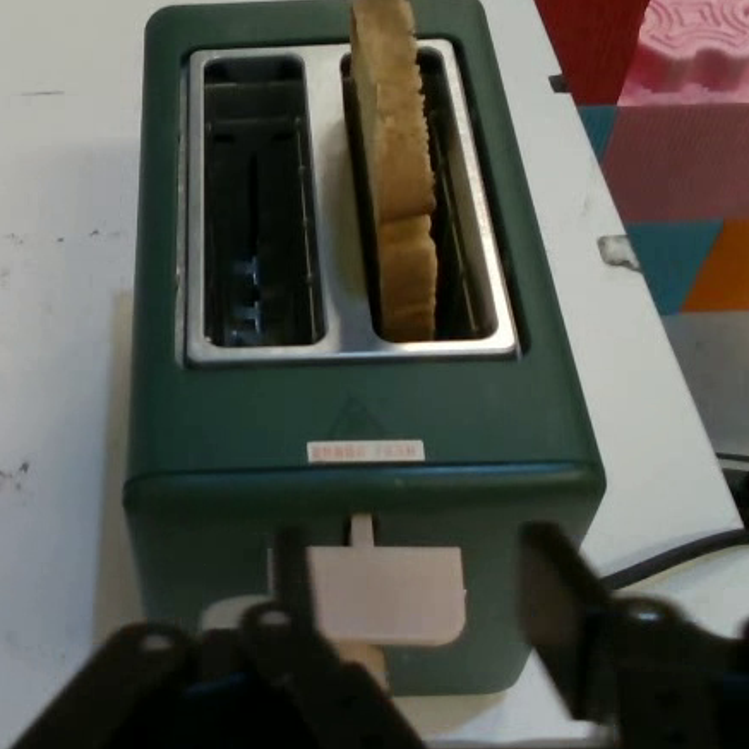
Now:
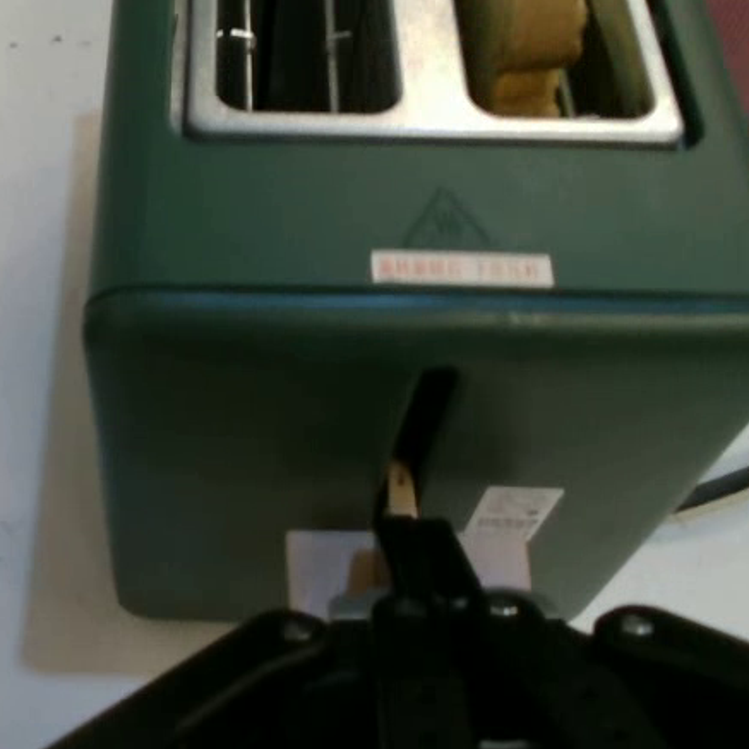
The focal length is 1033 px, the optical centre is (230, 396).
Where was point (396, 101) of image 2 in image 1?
[324, 335]
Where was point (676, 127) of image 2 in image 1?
[513, 342]
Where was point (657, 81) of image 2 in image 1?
[501, 309]
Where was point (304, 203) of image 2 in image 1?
[263, 410]
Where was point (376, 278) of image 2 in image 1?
[310, 460]
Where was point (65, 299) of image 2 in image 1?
[109, 445]
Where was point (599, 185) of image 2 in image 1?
[457, 389]
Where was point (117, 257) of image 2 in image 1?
[143, 453]
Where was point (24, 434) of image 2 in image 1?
[82, 556]
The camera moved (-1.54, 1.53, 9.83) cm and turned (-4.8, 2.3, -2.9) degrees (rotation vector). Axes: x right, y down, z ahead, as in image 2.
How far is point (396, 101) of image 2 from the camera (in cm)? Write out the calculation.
Same point in image 1: (324, 335)
Lens distortion: small
Corrected for the turn = (324, 335) rotated by (4.8, -2.3, 2.9) degrees = (288, 252)
Parallax in y = 252 − 101 = 151 px
Pixels from centre = 252 − 396 = -144 px
Depth = (focal length × move down − pixels from centre × move ahead) / parallax = (1033 × 1.53 − (-144) × 9.83) / 151 = (1580.49 − (-1415.52)) / 151 = 2996.01 / 151 = 19.8 cm
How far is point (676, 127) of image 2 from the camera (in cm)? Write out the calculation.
Same point in image 1: (513, 342)
Lens distortion: small
Corrected for the turn = (513, 342) rotated by (4.8, -2.3, 2.9) degrees = (475, 269)
Parallax in x = 475 − 676 = -201 px
Pixels from centre = 475 − 230 = 245 px
Depth = (focal length × move right − pixels from centre × move ahead) / parallax = (1033 × (-1.54) − 245 × 9.83) / (-201) = (-1590.82 − 2408.35) / (-201) = -3999.17 / (-201) = 19.9 cm
